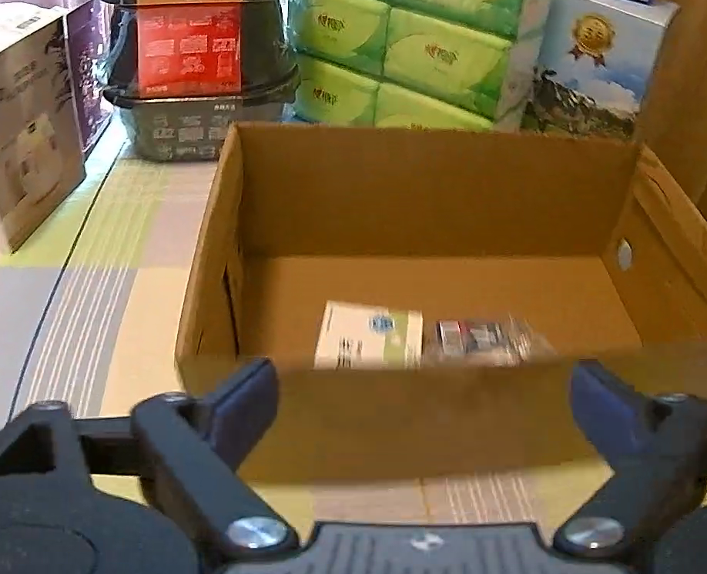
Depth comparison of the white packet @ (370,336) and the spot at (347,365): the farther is the white packet @ (370,336).
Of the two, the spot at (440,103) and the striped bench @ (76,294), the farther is the spot at (440,103).
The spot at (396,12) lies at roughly 0.509 m from the camera.
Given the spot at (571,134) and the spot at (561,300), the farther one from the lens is the spot at (571,134).
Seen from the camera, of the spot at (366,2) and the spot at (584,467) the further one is the spot at (366,2).
